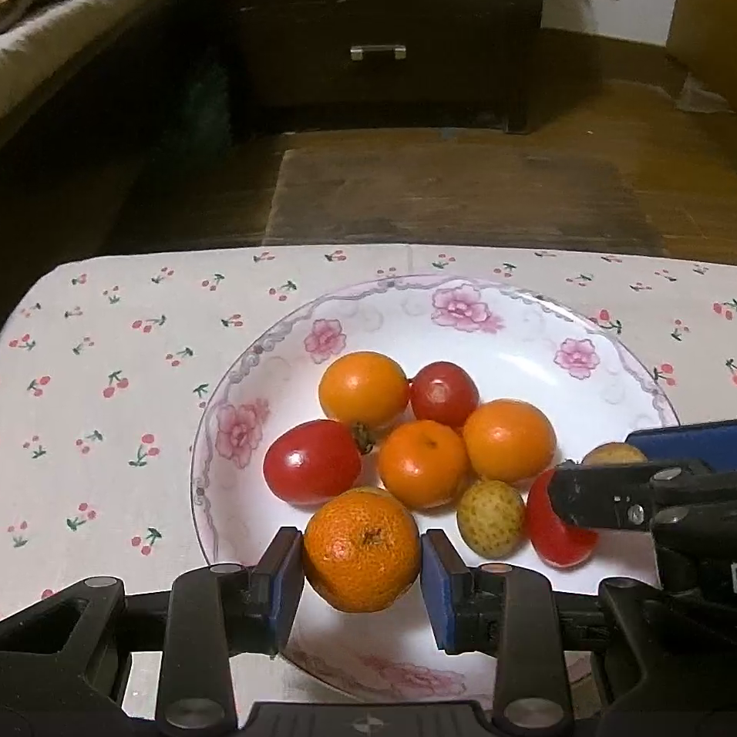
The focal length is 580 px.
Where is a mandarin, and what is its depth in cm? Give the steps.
Pixel: (362, 540)
Edge pixels: (316, 590), (406, 509)
Span in the image = sqrt((406 - 316)^2 + (590 - 509)^2) = 121 px
Real span ≈ 3.2 cm
Depth = focal length * real span / span in the image = 580 * 3.2 / 121 = 15.3 cm
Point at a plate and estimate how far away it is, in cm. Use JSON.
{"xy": [516, 341], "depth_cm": 25.4}
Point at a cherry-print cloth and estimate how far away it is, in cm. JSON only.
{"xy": [58, 481], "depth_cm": 23.3}
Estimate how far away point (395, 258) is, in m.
0.31
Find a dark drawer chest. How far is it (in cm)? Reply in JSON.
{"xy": [362, 8], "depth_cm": 76.9}
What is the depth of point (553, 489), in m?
0.16
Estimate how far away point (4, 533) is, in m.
0.21
